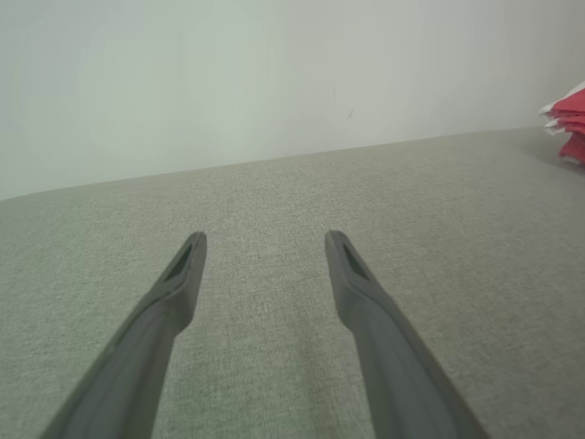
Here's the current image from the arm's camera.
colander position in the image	Colander not visible
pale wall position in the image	x=177, y=80
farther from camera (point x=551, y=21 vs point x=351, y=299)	Point x=551, y=21
